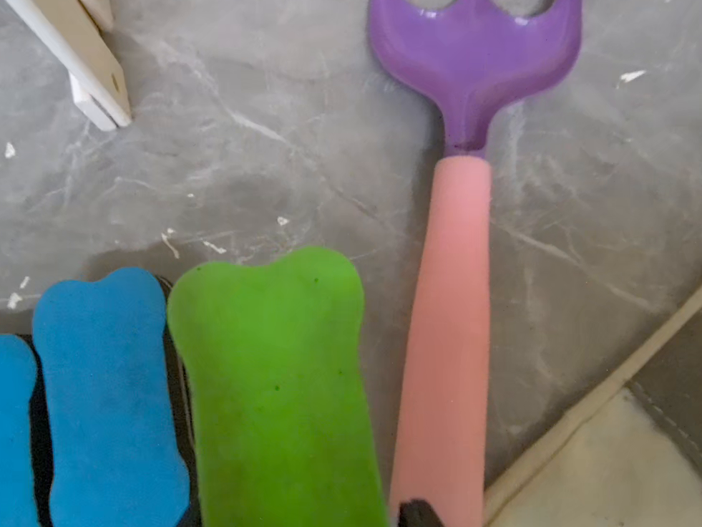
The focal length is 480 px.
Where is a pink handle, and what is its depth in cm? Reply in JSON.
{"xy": [441, 424], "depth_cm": 13.6}
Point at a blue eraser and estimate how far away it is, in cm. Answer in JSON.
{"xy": [122, 485], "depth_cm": 13.8}
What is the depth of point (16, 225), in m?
0.167
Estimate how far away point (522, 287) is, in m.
0.160
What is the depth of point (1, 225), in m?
0.167
